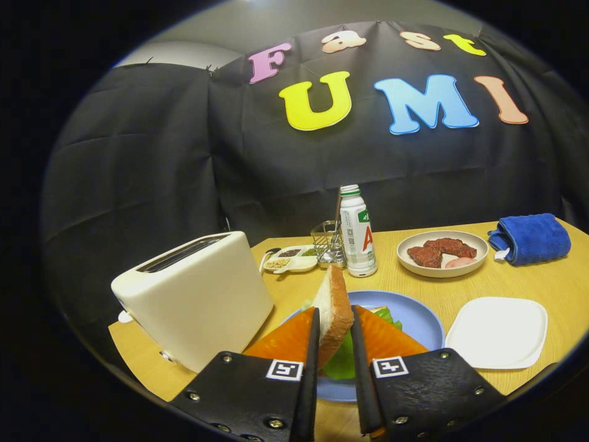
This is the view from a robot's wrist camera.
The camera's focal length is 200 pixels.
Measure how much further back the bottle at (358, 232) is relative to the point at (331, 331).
10.0 inches
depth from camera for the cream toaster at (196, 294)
7.1 inches
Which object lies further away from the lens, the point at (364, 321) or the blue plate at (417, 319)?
the blue plate at (417, 319)
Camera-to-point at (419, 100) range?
18.6 inches
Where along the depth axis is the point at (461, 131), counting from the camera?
16.9 inches
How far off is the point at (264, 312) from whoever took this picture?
11.1 inches
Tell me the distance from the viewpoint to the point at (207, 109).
34.9 inches
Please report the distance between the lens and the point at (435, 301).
8.6 inches
